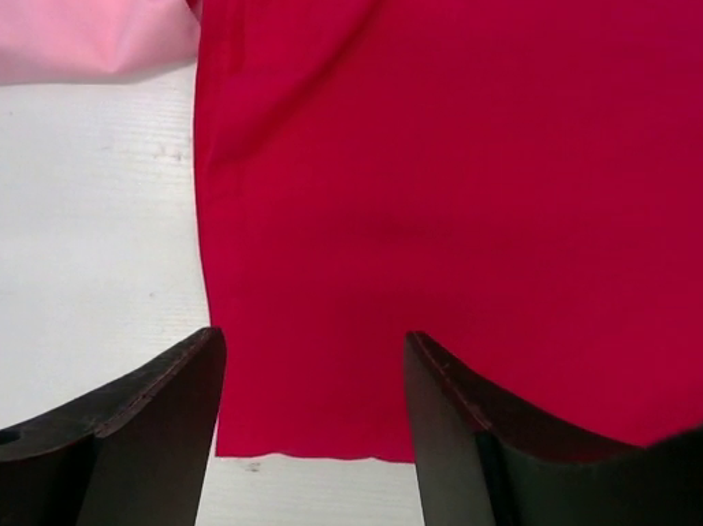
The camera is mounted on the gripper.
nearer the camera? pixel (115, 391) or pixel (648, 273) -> pixel (115, 391)
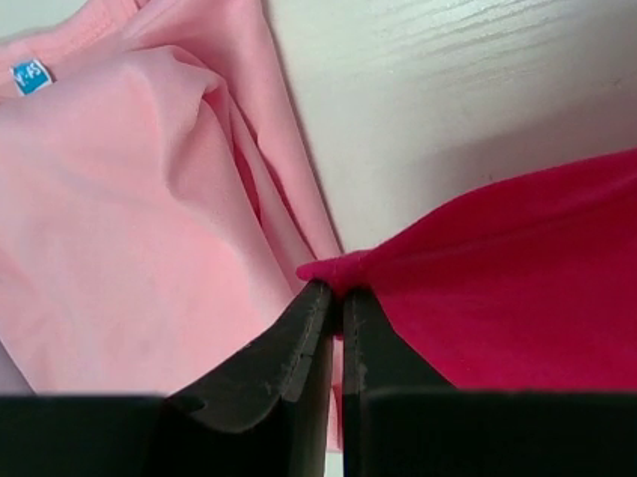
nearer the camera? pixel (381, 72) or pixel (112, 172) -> pixel (381, 72)
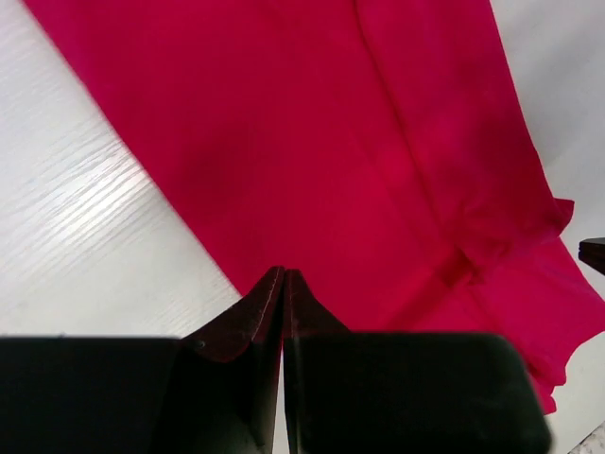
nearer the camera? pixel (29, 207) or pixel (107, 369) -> pixel (107, 369)
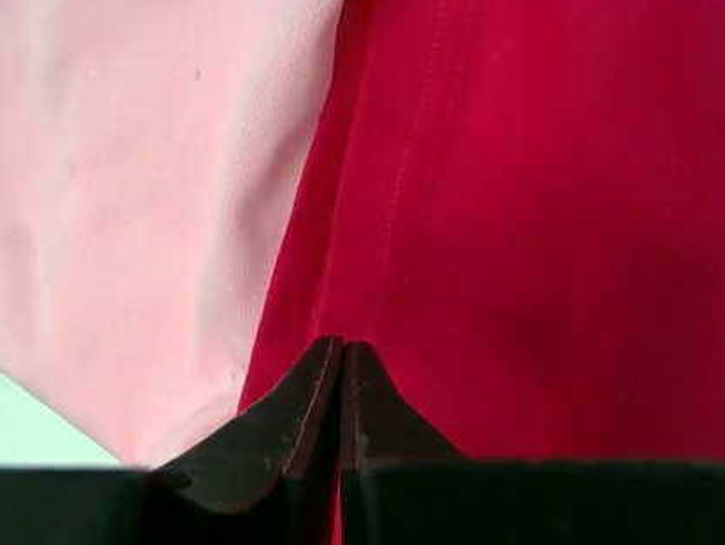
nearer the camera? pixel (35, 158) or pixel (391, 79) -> pixel (391, 79)
